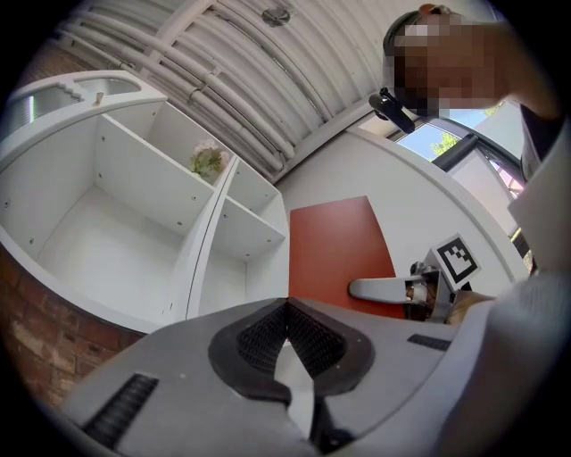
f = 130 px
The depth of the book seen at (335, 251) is 0.22 metres.
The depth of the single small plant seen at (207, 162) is 0.42 metres.
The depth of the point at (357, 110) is 1.05 metres.
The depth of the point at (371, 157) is 0.87 metres.
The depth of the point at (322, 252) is 0.23 metres.
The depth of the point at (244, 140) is 1.01 metres.
